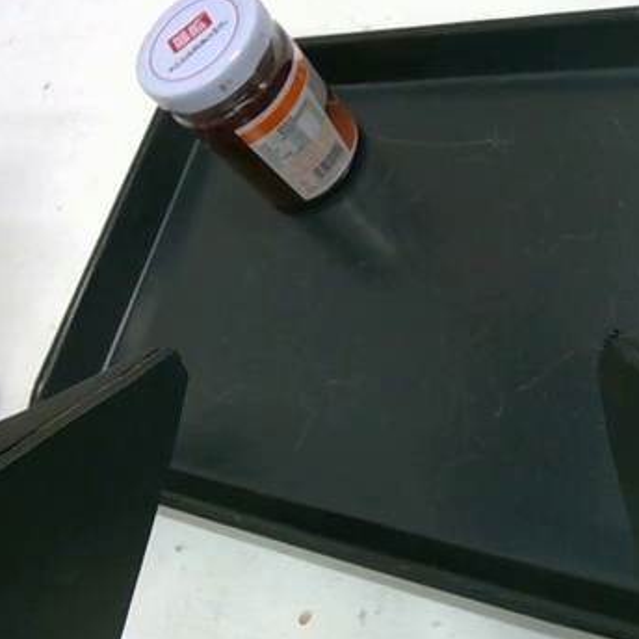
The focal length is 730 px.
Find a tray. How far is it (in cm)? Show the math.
Pixel: (573, 175)
Endpoints: (390, 571), (553, 16)
Size in the image = √((553 - 390)² + (571 - 16)²) = 578 px
Actual size ≈ 23.7 cm
Depth = focal length · actual size / size in the image = 730 · 23.7 / 578 = 29.9 cm
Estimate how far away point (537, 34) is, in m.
0.33
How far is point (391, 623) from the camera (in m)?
0.26
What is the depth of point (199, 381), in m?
0.34
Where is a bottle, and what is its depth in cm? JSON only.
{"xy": [221, 67], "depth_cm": 28.6}
